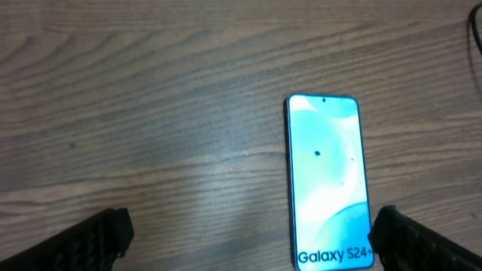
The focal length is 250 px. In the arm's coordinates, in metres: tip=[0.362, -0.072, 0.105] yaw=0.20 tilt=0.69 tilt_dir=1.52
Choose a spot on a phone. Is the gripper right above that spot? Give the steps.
Phone: at (328, 192)
Where the gripper would land: (211, 204)
Gap right in the picture ≈ 0.103 m
Gap up in the picture ≈ 0.011 m
Picture right, in the arm's axes = (cos(yaw), sin(yaw)) = (cos(0.20), sin(0.20)) = (0.980, 0.199)
Picture up, in the arm's axes = (-sin(yaw), cos(yaw)) = (-0.199, 0.980)
Move = gap right × picture right + gap up × picture up = 0.103 × (0.980, 0.199) + 0.011 × (-0.199, 0.980) = (0.099, 0.031) m
Goal = tip + move = (0.362, -0.072) + (0.099, 0.031) = (0.461, -0.041) m
Distance to move = √(0.099² + 0.031²) = 0.104 m
Lined up (within 0.02 m)? 0.104 ≥ 0.02, so no
